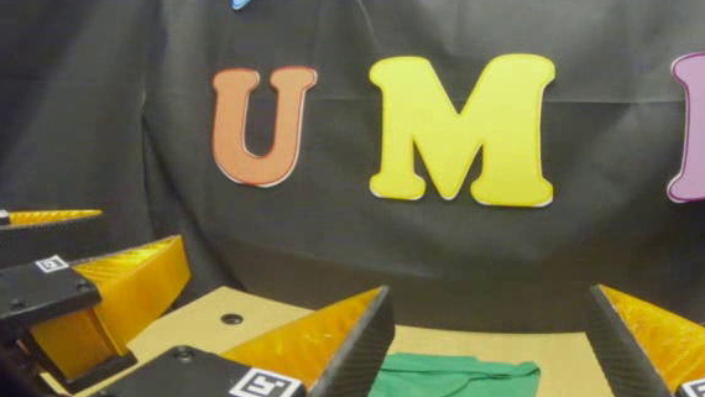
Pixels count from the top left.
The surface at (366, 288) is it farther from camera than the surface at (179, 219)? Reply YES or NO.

NO

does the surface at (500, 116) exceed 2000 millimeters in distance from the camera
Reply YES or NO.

NO

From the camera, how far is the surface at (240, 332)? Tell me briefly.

From where the picture was taken, the surface at (240, 332) is about 816 millimeters away.

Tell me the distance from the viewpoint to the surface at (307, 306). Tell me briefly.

The estimated depth of the surface at (307, 306) from the camera is 933 millimeters.

